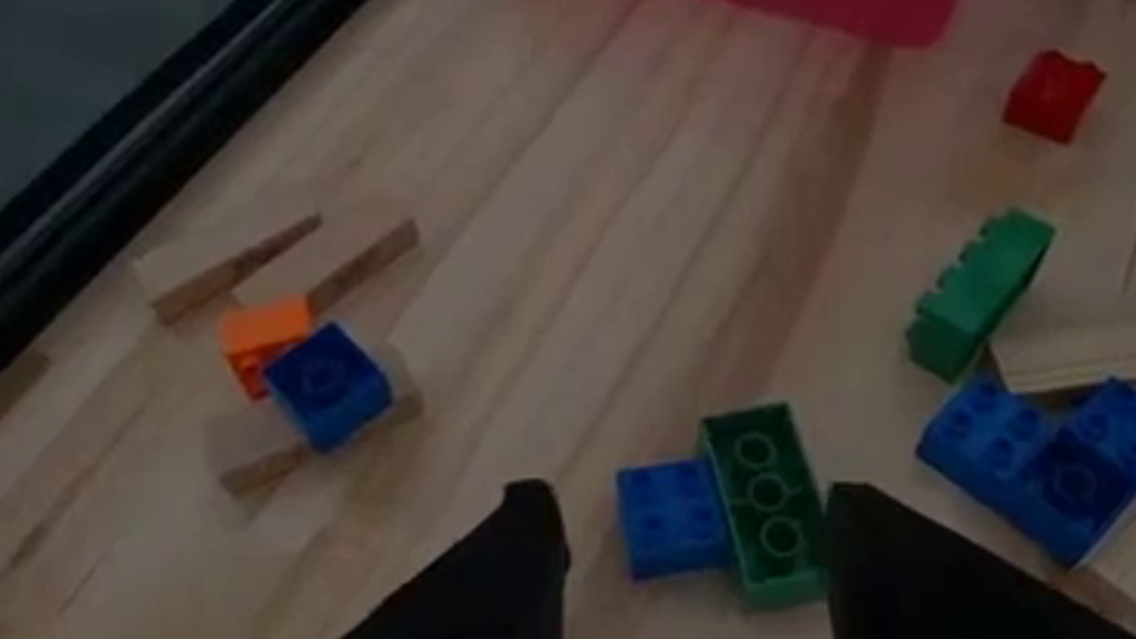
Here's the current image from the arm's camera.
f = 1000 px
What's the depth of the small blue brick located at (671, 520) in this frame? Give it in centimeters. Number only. 32.5
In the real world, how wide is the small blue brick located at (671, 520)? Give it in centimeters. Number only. 3.3
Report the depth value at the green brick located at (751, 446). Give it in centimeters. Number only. 33.8
